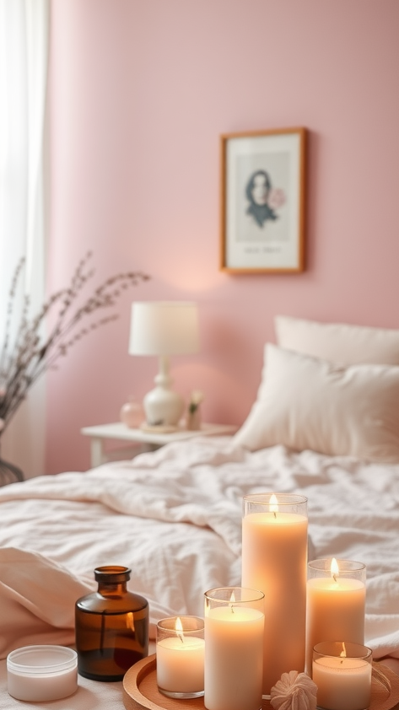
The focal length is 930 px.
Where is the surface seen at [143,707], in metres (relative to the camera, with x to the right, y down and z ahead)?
(-0.07, 0.43, 1.13)

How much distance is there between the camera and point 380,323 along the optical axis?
3.58 metres

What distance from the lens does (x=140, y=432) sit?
12.5 ft

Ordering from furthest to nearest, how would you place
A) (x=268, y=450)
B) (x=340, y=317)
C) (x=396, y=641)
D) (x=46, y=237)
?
(x=46, y=237), (x=340, y=317), (x=268, y=450), (x=396, y=641)

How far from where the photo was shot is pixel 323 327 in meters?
3.53

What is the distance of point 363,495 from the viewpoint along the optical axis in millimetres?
2435

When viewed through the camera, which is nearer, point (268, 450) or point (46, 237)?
point (268, 450)

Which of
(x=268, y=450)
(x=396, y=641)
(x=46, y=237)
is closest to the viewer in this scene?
(x=396, y=641)

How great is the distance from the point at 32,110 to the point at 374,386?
2.25 metres

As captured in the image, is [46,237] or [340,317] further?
[46,237]

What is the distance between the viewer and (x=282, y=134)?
3760mm

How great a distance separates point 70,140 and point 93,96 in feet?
0.77

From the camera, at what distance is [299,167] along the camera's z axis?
3.72 m

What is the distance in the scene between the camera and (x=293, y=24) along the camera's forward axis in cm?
373

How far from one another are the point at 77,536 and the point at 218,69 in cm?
262

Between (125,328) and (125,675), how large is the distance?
10.2 feet

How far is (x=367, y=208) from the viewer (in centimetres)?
360

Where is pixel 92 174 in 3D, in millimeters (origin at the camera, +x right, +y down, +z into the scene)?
(-502, -847, 4345)

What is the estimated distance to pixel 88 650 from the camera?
131cm

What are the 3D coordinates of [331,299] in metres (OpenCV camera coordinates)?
(0.52, -0.22, 3.71)

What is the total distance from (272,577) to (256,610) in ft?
0.20

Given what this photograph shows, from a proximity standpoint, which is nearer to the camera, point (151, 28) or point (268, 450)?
point (268, 450)

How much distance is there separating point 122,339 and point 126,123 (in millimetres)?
982
